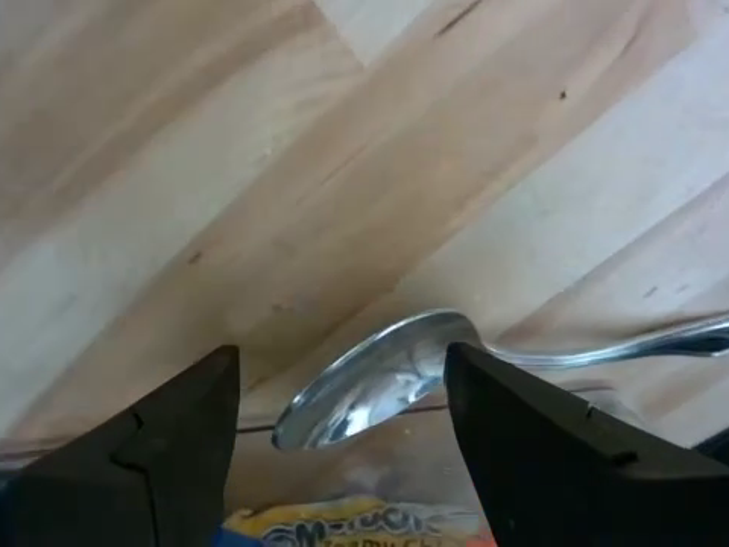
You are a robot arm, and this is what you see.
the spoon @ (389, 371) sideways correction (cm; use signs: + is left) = -1
